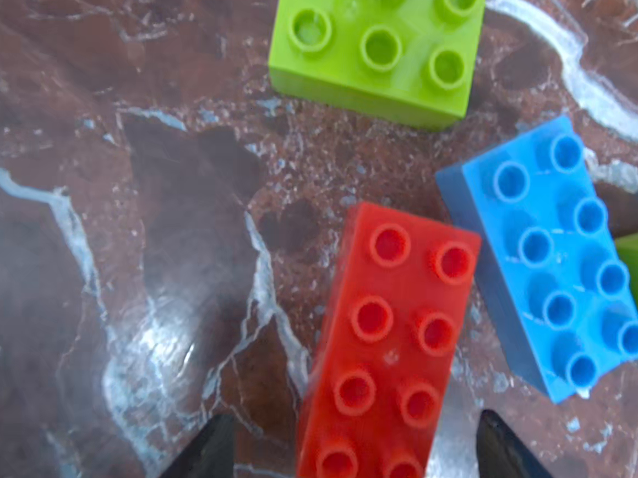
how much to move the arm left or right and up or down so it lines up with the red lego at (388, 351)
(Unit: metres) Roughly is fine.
Right: 0.01 metres / up: 0.02 metres.
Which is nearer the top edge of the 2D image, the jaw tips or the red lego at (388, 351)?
The red lego at (388, 351).
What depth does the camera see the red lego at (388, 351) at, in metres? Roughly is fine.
Roughly 0.09 metres.
